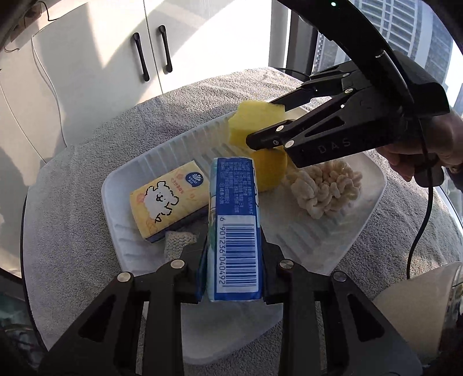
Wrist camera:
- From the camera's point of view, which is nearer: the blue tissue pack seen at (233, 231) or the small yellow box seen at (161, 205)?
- The blue tissue pack is closer.
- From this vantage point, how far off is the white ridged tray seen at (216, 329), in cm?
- Depth: 10.7 centimeters.
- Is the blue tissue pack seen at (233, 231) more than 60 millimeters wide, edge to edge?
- no
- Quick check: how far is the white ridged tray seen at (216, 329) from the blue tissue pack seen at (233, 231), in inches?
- approx 3.9 inches
